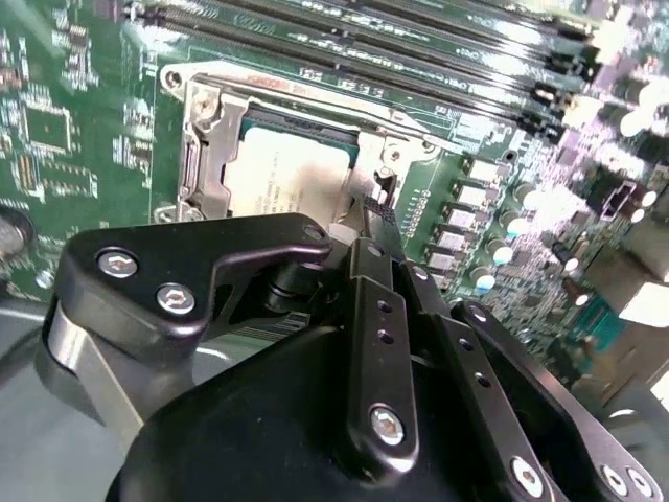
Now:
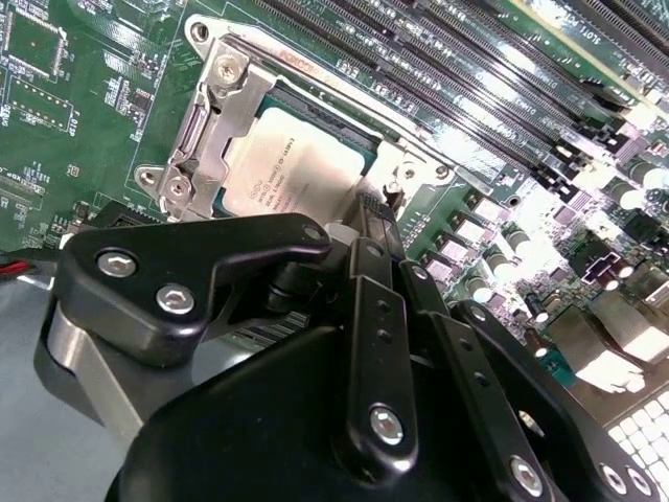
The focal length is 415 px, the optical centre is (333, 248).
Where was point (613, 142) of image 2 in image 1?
[590, 72]
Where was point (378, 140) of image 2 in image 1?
[357, 132]
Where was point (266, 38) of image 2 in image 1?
[231, 68]
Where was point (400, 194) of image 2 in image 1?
[394, 176]
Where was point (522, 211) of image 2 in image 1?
[521, 164]
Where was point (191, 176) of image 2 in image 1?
[200, 206]
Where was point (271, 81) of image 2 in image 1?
[243, 105]
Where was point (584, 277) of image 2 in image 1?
[603, 214]
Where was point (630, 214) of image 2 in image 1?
[640, 139]
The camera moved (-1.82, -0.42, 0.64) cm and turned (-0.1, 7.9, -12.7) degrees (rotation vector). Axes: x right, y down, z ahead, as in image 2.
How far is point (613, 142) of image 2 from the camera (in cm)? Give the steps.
In image 1: (590, 72)
Lens distortion: small
With the camera's turn undone = (590, 72) rotated by (0.1, -7.9, 12.7) degrees = (546, 135)
Disparity in x = 546 − 613 = -67 px
Pixels from centre = 546 − 333 = 213 px
Depth = (focal length × move right − pixels from centre × move ahead) / disparity = (415 × (-1.82) − 213 × 0.64) / (-67) = (-755.3 − 136.32) / (-67) = -891.62 / (-67) = 13.3 cm
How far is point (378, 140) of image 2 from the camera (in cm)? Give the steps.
In image 1: (357, 132)
Lens distortion: small
With the camera's turn undone = (357, 132) rotated by (0.1, -7.9, 12.7) degrees = (325, 133)
Disparity in x = 325 − 378 = -53 px
Pixels from centre = 325 − 333 = -8 px
Depth = (focal length × move right − pixels from centre × move ahead) / disparity = (415 × (-1.82) − (-8) × 0.64) / (-53) = (-755.3 − (-5.12)) / (-53) = -750.18 / (-53) = 14.2 cm
